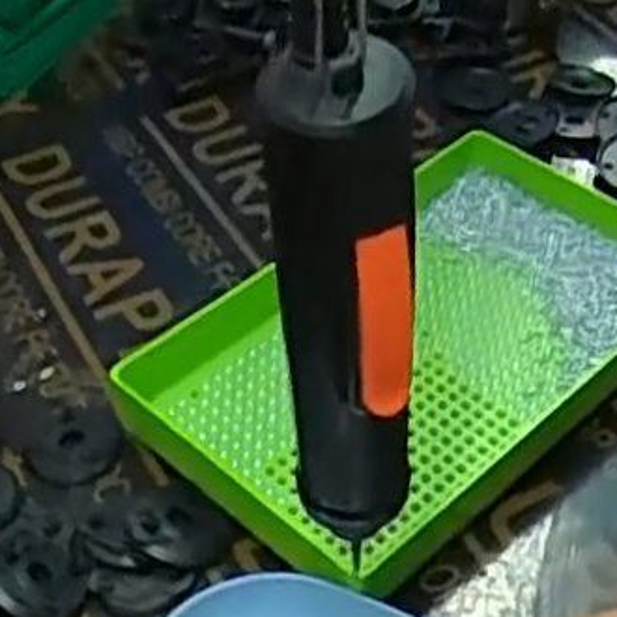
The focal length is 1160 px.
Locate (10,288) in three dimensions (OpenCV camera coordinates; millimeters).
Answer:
(-148, -9, 584)

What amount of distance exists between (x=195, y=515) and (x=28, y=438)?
92 millimetres

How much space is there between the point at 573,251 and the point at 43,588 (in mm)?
295

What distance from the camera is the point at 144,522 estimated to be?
454mm

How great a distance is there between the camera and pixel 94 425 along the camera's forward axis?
514mm

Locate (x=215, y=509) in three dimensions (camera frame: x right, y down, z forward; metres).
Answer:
(-0.038, 0.082, 0.472)

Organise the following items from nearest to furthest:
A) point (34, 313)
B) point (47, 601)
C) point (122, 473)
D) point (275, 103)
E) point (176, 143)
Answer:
point (275, 103) < point (47, 601) < point (122, 473) < point (34, 313) < point (176, 143)

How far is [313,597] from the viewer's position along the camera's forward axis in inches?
16.43

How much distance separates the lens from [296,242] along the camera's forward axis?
28.0 cm

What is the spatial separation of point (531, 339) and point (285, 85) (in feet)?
1.036

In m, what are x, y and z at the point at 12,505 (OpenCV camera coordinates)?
(-0.122, 0.081, 0.477)

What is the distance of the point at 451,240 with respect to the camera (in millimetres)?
577

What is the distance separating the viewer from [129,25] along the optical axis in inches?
29.82

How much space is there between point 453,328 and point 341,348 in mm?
235

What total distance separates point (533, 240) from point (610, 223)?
0.126 feet

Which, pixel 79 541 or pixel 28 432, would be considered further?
pixel 28 432

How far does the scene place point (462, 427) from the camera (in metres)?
0.496

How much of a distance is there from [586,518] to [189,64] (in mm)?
382

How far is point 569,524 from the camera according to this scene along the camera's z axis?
0.472 meters

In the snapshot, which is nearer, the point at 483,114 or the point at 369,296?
the point at 369,296

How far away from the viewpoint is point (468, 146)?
1.933 feet

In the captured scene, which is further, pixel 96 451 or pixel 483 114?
pixel 483 114

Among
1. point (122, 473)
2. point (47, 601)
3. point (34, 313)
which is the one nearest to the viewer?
point (47, 601)
